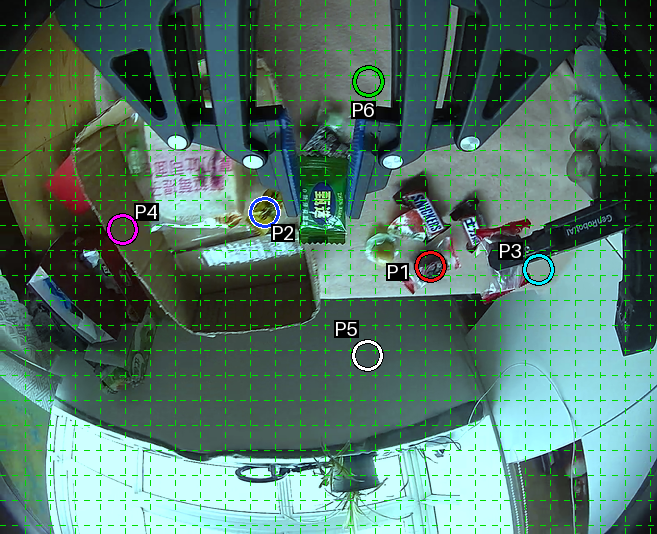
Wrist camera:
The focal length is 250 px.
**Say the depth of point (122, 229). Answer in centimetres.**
17.6

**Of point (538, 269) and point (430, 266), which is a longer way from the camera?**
point (538, 269)

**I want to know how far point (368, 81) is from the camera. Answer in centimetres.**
16.2

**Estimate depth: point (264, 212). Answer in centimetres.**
21.9

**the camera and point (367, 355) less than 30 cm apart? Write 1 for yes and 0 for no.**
0

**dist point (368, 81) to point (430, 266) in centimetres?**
22.2

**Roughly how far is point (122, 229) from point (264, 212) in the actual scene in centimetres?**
14.1

